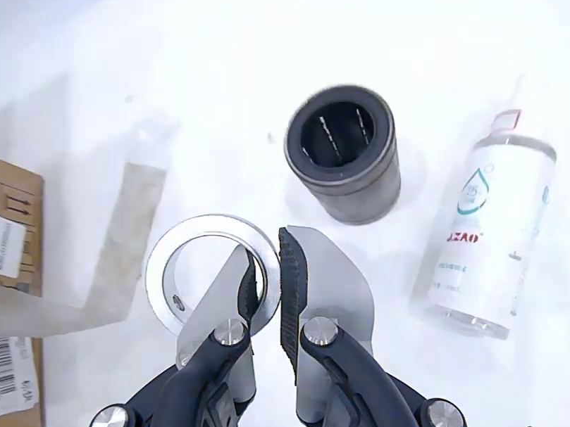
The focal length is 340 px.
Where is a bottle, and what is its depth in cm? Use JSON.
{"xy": [486, 252], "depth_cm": 15.0}
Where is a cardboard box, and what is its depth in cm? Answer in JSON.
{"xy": [10, 193], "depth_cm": 27.7}
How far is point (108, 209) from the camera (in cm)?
28.9
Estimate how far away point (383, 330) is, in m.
0.196
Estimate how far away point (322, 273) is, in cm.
9.2
